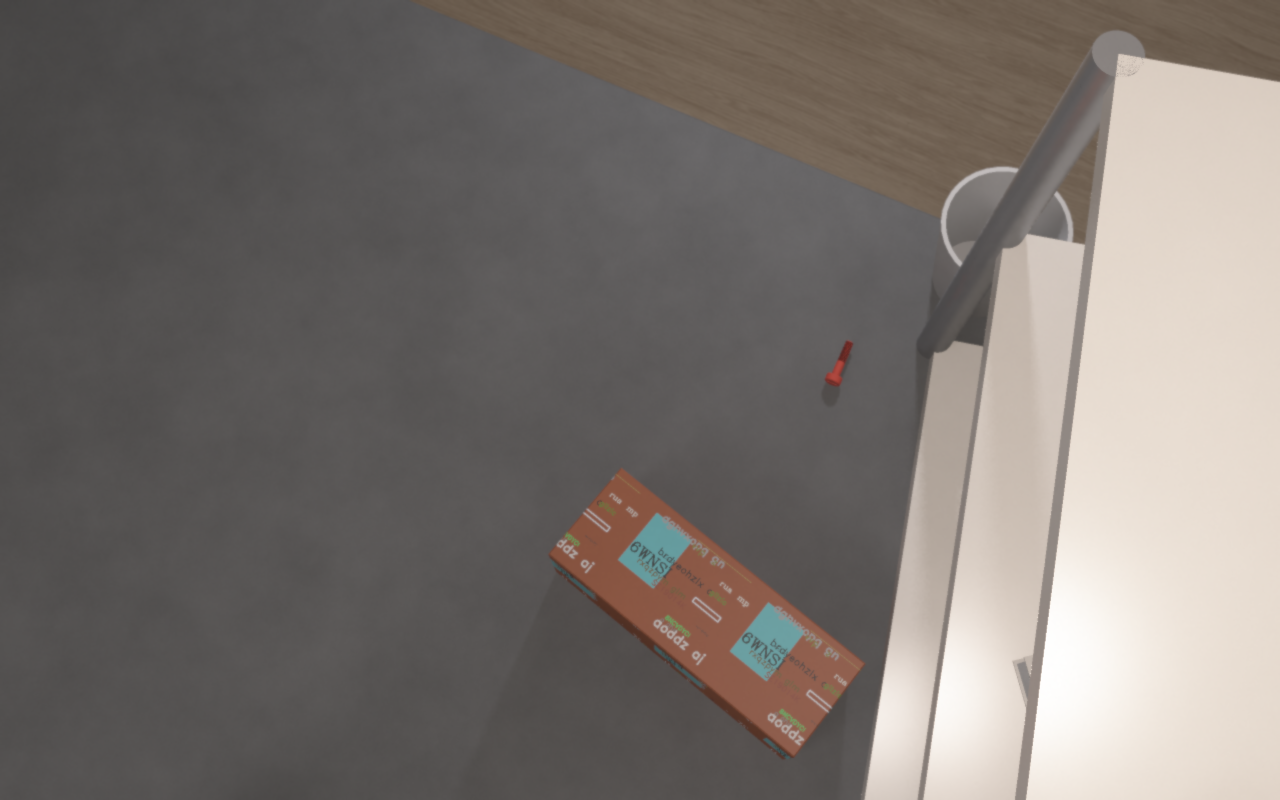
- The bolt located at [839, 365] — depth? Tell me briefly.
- Maybe 0.911 m.
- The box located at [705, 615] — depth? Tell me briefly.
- Maybe 0.801 m.
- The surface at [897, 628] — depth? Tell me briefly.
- Maybe 0.855 m.
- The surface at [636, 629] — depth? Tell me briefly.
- Maybe 0.813 m.
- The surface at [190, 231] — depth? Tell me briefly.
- Maybe 0.951 m.
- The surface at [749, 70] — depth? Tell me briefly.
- Maybe 1.839 m.
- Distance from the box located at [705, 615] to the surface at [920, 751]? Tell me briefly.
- Roughly 0.166 m in a straight line.
